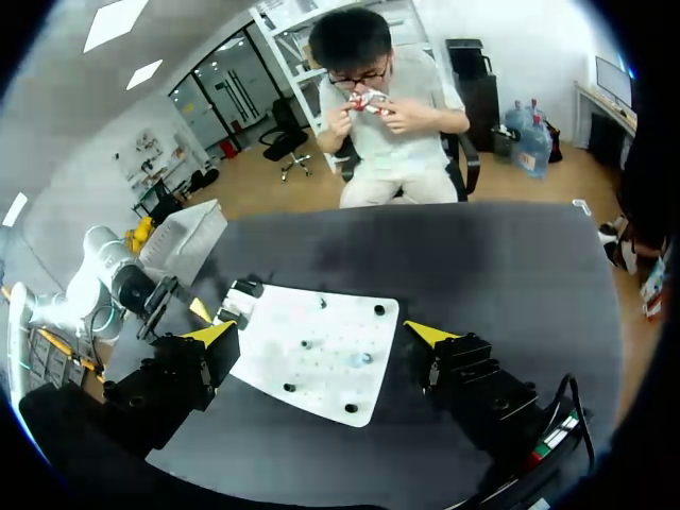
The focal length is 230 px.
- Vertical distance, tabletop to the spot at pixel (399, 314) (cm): 0.0
